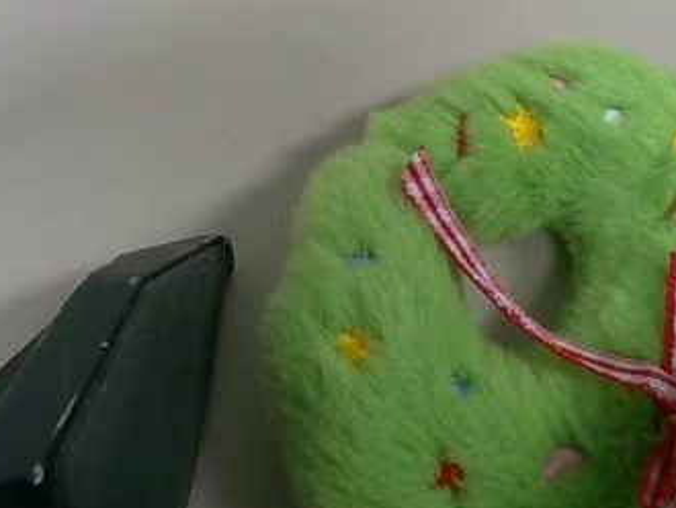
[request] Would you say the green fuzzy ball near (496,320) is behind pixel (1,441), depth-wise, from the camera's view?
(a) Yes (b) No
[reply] (a) Yes
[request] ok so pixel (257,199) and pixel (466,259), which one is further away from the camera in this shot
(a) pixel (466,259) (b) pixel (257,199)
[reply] (b) pixel (257,199)
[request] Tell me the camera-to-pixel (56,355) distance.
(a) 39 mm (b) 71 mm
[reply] (b) 71 mm
